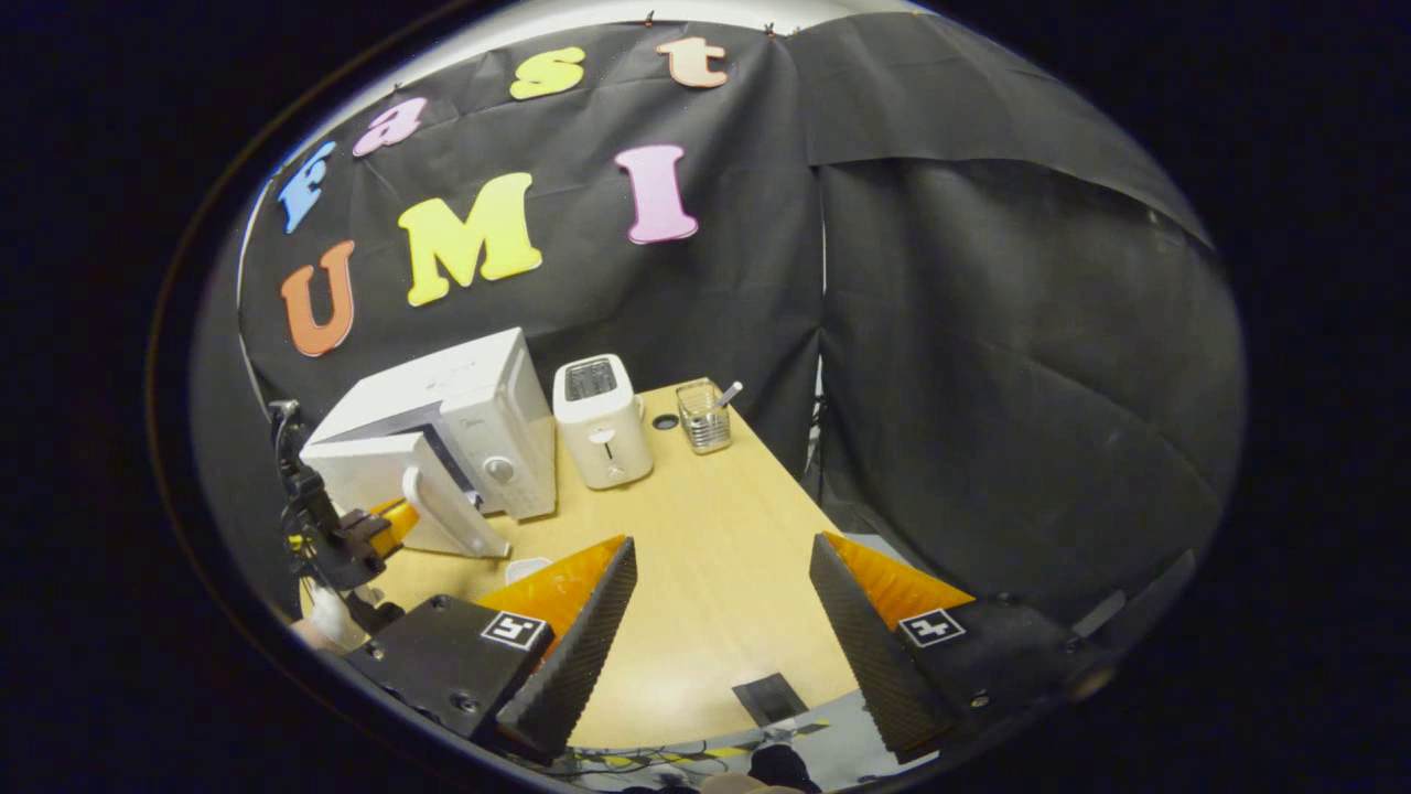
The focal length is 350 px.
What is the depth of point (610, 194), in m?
0.65
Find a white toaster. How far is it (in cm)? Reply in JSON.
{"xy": [595, 398], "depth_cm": 50.0}
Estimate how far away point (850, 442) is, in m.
1.05
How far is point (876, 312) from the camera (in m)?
0.76
